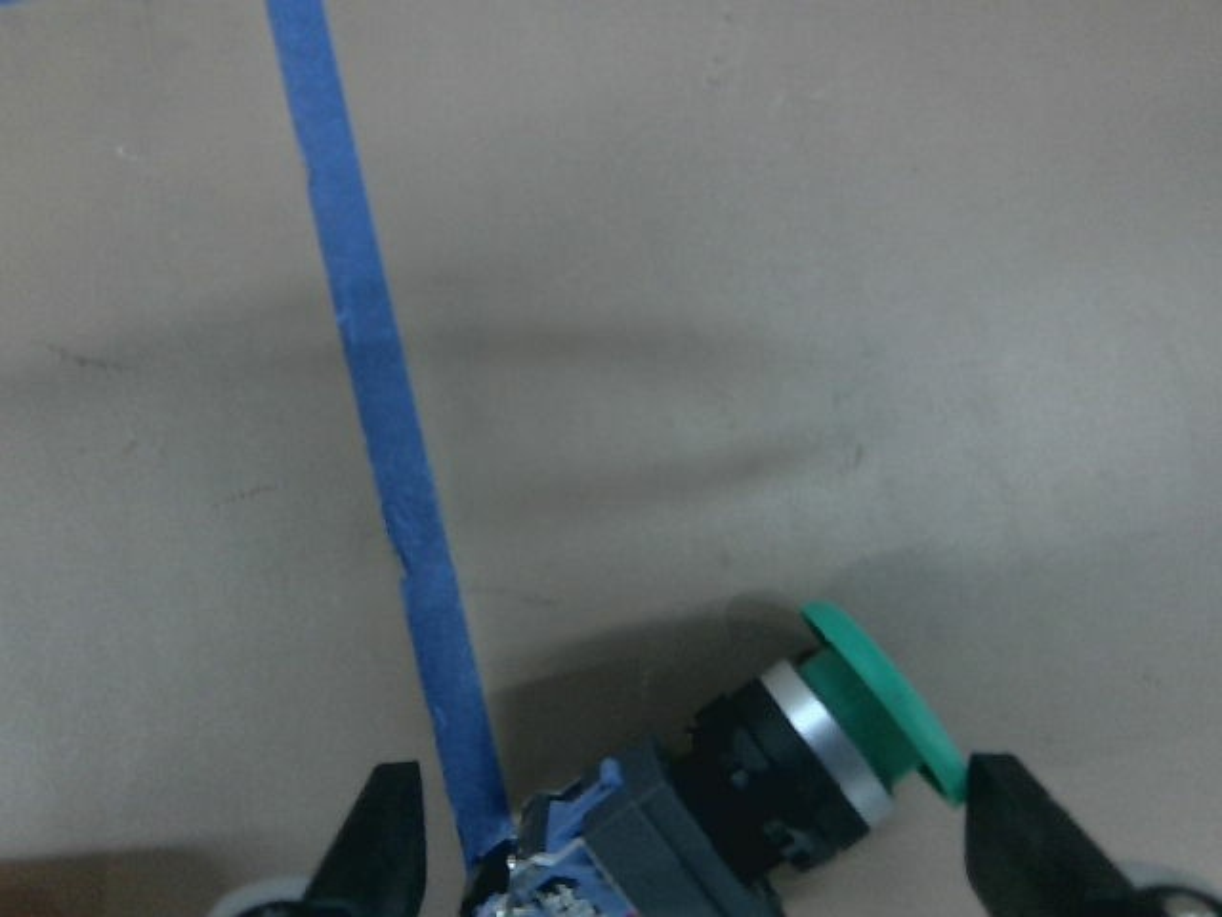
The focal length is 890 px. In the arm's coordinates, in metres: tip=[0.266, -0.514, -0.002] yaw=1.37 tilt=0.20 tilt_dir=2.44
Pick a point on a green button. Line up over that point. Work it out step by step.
Green button: at (764, 763)
Spot straight below the gripper: (685, 779)
Error right in the picture ≈ 0.011 m
Error up in the picture ≈ 0.007 m
Picture right, in the arm's axes = (cos(yaw), sin(yaw)) = (cos(1.37), sin(1.37)) = (0.199, 0.980)
Picture up, in the arm's axes = (-sin(yaw), cos(yaw)) = (-0.980, 0.199)
Move = error right · picture right + error up · picture up = 0.011 · (0.199, 0.980) + 0.007 · (-0.980, 0.199) = (-0.005, 0.012) m
Target = tip + move = (0.266, -0.514) + (-0.005, 0.012) = (0.261, -0.502) m
Length of the move = √((-0.005)² + 0.012²) = 0.013 m
Lined up already (within 0.02 m)? 0.013 < 0.02, so yes
